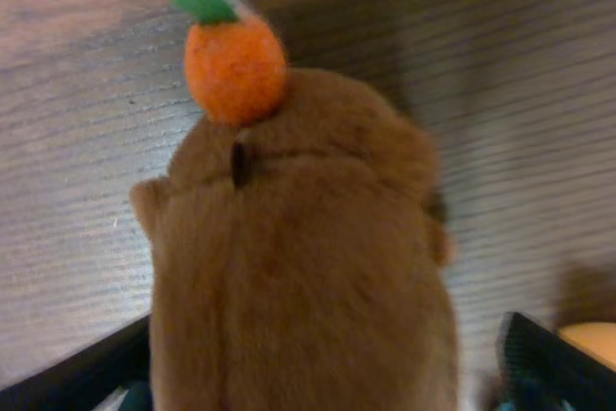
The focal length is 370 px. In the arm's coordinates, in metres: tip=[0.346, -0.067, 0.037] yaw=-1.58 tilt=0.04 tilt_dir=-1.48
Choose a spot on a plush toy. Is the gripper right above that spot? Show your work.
Plush toy: pixel (304, 319)
Where the gripper would land: (332, 240)
Offset right in the image ≈ -0.006 m
Offset up in the image ≈ 0.028 m (as if seen from straight overhead; perspective puts the point's pixel below the landing spot)
Image right, in the arm's axes = (cos(yaw), sin(yaw)) = (cos(-1.58), sin(-1.58)) = (-0.009, -1.000)
Image up, in the arm's axes = (-sin(yaw), cos(yaw)) = (1.000, -0.009)
Move = offset right * image right + offset up * image up = -0.006 * (-0.009, -1.000) + 0.028 * (1.000, -0.009) = (0.028, 0.006) m
Goal = tip + move = (0.346, -0.067) + (0.028, 0.006) = (0.374, -0.061) m
Distance to move = sqrt(0.028^2 + 0.006^2) = 0.029 m
Lined up (within 0.02 m)? 0.029 >= 0.02, so no
